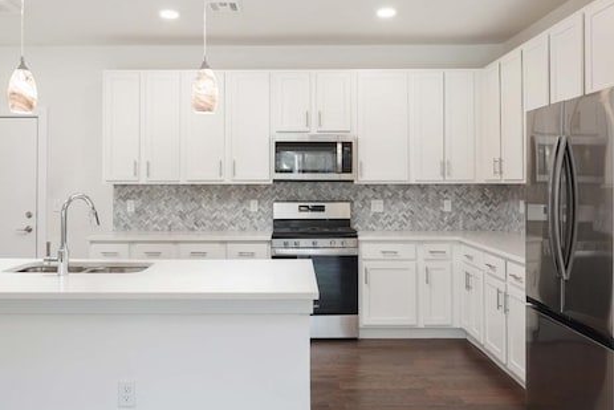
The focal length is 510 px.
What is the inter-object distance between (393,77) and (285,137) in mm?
1084

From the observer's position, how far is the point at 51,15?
12.4 ft

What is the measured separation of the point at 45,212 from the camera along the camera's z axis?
183 inches

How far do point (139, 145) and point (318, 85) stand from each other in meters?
1.67

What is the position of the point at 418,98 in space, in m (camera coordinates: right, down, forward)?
(0.98, -0.94, 4.50)

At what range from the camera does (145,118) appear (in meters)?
4.39

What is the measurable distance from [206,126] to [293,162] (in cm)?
83

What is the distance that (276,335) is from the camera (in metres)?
2.30

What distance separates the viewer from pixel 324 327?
437cm

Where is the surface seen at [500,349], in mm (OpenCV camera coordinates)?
(1316, 981, 3639)

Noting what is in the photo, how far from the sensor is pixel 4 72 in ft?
15.2

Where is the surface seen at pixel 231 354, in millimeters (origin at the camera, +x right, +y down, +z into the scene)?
(-338, 662, 2287)

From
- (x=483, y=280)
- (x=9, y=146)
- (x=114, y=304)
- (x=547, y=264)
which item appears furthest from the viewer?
(x=9, y=146)

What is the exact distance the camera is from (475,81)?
14.7ft

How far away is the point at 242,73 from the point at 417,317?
2575mm

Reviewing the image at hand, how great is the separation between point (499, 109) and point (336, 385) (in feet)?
8.03

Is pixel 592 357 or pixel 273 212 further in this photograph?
pixel 273 212

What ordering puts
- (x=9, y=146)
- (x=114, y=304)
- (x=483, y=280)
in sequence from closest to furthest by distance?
1. (x=114, y=304)
2. (x=483, y=280)
3. (x=9, y=146)

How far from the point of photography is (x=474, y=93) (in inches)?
177

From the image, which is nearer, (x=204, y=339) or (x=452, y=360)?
(x=204, y=339)

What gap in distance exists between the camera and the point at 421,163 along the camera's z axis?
14.9ft

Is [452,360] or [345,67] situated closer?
[452,360]

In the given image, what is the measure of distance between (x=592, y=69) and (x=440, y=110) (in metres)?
1.78
